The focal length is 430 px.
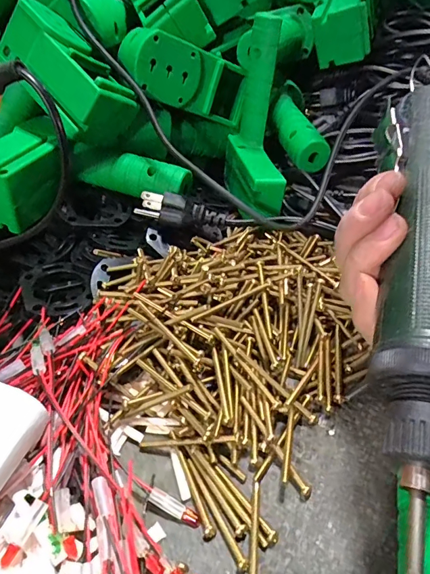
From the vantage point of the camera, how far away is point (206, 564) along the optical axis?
191 millimetres

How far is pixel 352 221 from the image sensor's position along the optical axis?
0.202m

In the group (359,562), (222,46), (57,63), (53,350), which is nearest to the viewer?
(359,562)

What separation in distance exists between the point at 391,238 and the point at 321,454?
0.378 feet

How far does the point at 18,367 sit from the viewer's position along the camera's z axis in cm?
25.1

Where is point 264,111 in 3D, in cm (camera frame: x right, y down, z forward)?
(4.2, -14.9, 36.3)

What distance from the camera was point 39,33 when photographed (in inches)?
12.55

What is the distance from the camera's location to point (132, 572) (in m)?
0.180

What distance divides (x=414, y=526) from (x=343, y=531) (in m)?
0.058

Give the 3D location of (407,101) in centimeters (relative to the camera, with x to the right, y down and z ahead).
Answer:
(11.1, -10.7, 24.5)

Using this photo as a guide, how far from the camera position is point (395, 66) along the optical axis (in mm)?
437

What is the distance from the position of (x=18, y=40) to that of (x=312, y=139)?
25.1cm

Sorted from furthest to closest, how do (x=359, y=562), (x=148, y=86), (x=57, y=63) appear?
1. (x=148, y=86)
2. (x=57, y=63)
3. (x=359, y=562)

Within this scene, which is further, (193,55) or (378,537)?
(193,55)

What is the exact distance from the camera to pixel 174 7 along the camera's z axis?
0.366 meters

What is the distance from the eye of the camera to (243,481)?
0.702 feet

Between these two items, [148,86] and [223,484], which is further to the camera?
[148,86]

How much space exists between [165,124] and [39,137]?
0.353 feet

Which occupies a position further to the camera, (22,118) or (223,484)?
(22,118)

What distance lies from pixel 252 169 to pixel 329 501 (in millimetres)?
243

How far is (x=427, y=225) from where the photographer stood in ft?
0.632

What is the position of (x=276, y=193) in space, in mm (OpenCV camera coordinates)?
(48, -73, 333)
